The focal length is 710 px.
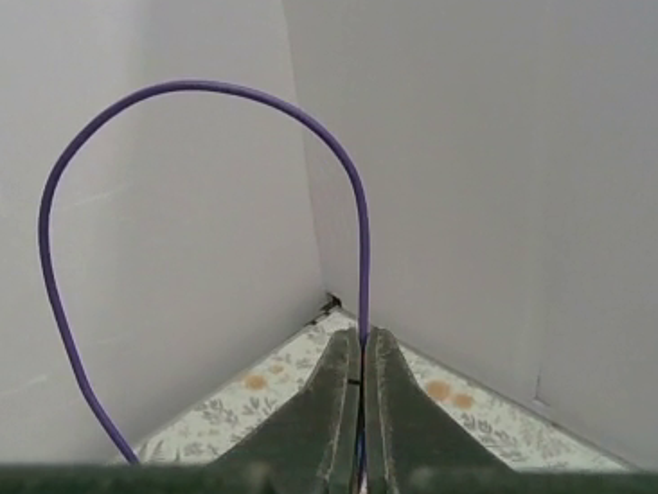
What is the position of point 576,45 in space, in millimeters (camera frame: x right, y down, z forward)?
(240, -195, 672)

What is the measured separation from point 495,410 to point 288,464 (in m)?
0.892

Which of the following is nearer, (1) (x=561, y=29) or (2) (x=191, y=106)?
(1) (x=561, y=29)

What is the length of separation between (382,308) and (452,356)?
13.7cm

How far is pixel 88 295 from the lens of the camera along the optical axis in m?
0.869

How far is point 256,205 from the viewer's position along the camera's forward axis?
1.014 metres

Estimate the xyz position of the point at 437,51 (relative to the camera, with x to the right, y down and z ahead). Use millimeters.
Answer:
(124, -222, 797)

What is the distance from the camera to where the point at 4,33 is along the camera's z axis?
707mm

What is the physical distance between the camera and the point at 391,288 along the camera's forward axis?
3.445ft

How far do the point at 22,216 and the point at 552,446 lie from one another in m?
0.675

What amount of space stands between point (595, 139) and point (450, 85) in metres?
0.184

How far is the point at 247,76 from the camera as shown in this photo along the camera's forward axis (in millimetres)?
930

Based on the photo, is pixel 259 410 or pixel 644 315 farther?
pixel 259 410

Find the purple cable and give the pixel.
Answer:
(364, 286)

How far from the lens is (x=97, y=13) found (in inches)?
30.10

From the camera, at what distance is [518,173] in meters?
0.790

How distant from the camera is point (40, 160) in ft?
2.540

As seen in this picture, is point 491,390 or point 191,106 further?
point 491,390
